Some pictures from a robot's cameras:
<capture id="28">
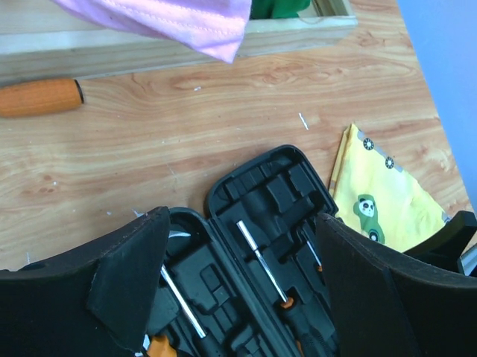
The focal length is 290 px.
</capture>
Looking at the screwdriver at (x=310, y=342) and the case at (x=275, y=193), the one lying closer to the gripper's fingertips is the case.
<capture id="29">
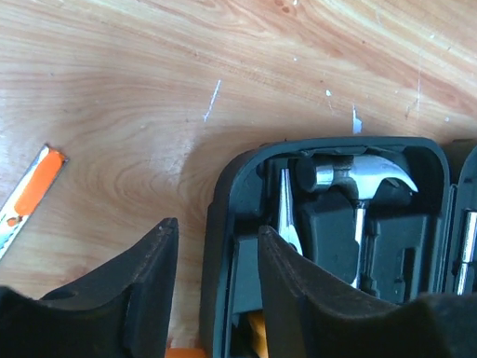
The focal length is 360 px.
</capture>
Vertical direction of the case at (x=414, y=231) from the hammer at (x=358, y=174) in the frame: down
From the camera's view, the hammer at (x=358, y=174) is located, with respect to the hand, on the right.
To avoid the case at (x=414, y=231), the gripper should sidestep left.
